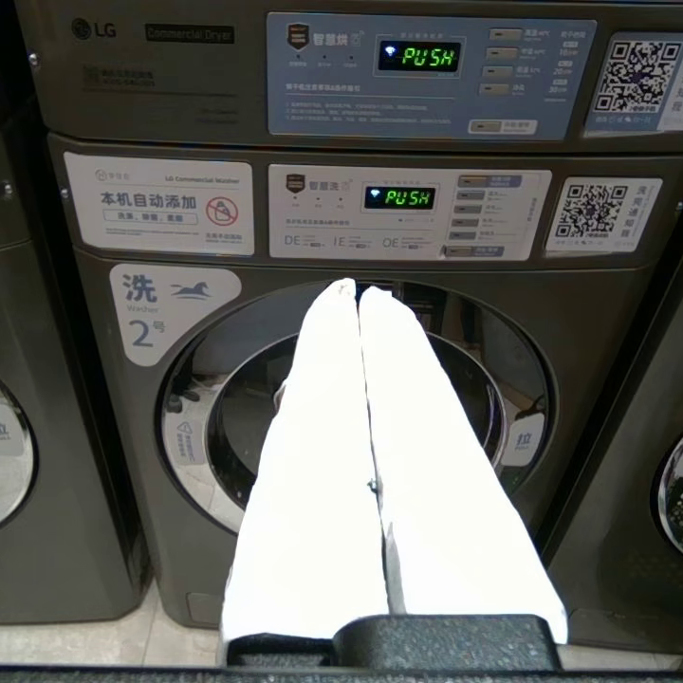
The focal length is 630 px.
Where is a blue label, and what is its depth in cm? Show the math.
Position in the image: (373, 77)
Edge pixels: (268, 73), (580, 81)
Size in pixels = √((580 − 268)² + (81 − 73)²) = 312 px
Real size ≈ 27.8 cm
Depth = focal length × real size ÷ size in pixels = 630 × 27.8 ÷ 312 = 56.1 cm
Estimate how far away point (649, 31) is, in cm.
53.5
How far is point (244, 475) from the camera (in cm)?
92.3
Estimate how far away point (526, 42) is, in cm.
53.4
